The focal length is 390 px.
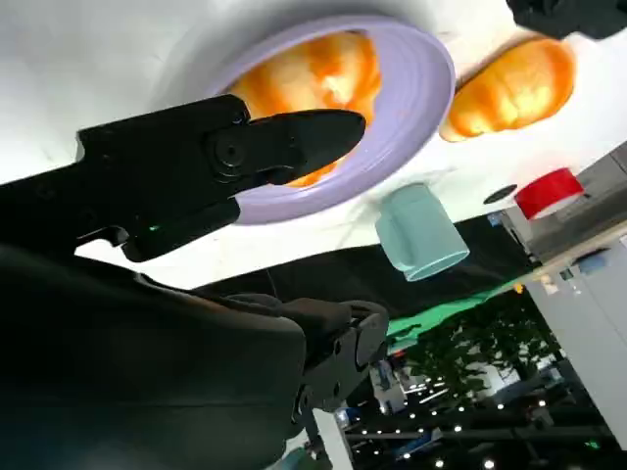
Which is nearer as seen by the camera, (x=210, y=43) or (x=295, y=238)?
(x=210, y=43)

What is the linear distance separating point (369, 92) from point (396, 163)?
0.379ft

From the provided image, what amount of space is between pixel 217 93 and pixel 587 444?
5.11 metres

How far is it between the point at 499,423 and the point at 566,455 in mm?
677

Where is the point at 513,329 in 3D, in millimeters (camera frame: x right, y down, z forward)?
(1963, 897, 3745)

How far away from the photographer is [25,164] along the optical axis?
215 mm

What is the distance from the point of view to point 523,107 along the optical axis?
0.944ft

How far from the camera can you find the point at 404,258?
1.413ft

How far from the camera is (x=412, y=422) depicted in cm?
451.7

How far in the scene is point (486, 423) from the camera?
14.083ft

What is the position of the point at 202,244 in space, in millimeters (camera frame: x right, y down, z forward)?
(-114, 6, 393)

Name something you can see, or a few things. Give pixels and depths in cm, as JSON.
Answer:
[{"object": "plate", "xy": [411, 109], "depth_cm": 29.4}, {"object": "bread", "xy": [313, 82], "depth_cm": 19.5}, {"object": "mug", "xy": [421, 236], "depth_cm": 43.1}]

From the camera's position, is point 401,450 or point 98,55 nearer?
point 98,55

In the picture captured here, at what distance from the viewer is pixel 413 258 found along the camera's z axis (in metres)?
0.43

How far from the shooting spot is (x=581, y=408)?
13.030ft

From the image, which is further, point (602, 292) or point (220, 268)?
point (602, 292)

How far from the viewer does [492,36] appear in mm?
268

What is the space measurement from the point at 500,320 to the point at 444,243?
3.87 metres
